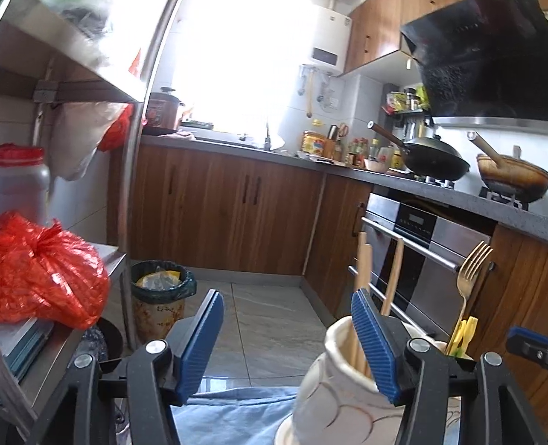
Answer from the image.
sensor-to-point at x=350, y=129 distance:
1753 millimeters
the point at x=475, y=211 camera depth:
509 millimeters
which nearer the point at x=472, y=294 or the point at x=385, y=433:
the point at x=385, y=433
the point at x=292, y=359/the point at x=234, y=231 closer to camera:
the point at x=292, y=359
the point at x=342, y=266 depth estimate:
1174 millimeters
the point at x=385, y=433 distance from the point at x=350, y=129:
1890 millimeters
